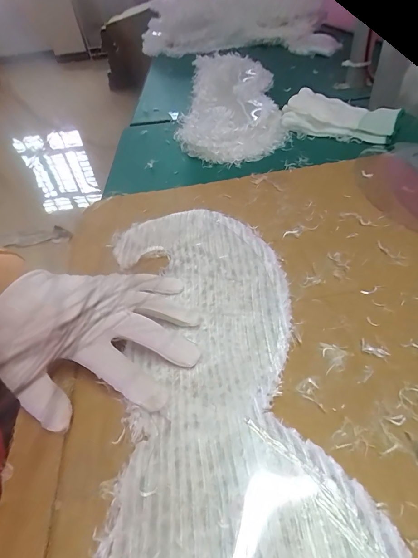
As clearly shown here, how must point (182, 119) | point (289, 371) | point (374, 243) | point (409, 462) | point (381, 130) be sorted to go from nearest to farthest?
1. point (409, 462)
2. point (289, 371)
3. point (374, 243)
4. point (381, 130)
5. point (182, 119)

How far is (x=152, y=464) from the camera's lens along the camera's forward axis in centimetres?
18.9

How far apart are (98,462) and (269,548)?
0.352ft

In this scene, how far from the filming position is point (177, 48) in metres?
1.045

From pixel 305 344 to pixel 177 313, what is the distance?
10.4 centimetres

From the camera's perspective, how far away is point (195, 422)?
206 mm

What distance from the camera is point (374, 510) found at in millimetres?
162

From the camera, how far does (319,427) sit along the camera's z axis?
0.653 feet

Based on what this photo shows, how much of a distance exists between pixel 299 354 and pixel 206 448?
9.3 cm

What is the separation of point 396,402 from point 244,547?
0.125 meters

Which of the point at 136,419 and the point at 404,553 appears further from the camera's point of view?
the point at 136,419

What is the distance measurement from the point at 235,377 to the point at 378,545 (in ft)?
0.372

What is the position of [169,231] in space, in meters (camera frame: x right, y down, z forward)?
(-0.042, -0.051, 0.339)

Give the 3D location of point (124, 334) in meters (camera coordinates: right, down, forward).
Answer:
(-0.062, 0.040, 0.232)

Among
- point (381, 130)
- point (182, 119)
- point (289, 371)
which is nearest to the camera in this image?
point (289, 371)

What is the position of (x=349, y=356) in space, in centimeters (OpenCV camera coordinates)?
(10.2, 5.6, 22.9)

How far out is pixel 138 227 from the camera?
1.119 feet

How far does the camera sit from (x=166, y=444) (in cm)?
19.7

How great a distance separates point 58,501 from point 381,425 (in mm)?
198

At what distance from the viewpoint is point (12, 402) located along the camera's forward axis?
0.470 m

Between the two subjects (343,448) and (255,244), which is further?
(255,244)

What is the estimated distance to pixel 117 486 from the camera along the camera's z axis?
176mm

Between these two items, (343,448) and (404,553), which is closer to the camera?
(404,553)
